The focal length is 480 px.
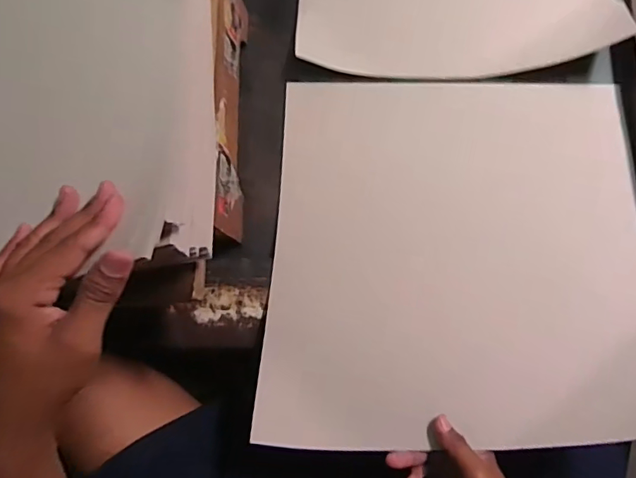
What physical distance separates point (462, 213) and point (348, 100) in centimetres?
21.7

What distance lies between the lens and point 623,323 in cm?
49.3

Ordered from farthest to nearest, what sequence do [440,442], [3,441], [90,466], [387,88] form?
[387,88] → [90,466] → [440,442] → [3,441]

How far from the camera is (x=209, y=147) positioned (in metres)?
0.48

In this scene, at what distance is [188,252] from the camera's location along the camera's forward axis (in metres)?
0.42

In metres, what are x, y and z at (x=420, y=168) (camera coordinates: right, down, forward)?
(0.142, -0.097, 0.642)

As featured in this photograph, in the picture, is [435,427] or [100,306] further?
[435,427]

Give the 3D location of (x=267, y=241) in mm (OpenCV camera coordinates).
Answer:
(-56, 2, 601)

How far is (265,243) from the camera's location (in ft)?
1.97

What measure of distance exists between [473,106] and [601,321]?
321 millimetres

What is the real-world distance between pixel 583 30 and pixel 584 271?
0.34 m

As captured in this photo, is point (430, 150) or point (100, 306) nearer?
point (100, 306)

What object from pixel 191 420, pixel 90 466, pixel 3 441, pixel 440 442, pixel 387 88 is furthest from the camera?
pixel 387 88

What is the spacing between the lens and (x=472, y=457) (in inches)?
17.53

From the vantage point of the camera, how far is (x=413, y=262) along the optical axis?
0.61m

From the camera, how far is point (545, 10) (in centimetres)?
65.4

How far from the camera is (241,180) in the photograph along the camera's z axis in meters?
0.62

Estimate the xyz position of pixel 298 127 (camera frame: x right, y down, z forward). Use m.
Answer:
(-0.021, -0.148, 0.643)

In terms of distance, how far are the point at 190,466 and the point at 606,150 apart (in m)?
0.62

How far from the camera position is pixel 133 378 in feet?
2.01

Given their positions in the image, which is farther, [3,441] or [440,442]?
[440,442]

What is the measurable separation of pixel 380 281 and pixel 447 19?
408mm

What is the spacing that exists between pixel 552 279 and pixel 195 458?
453mm
